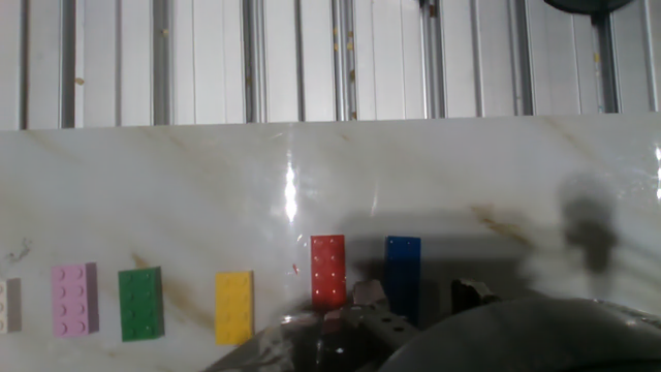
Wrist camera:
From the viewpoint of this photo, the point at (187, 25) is 24 centimetres away.
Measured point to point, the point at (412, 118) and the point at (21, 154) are 19 centimetres apart.
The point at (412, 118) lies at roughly 24 centimetres from the camera.
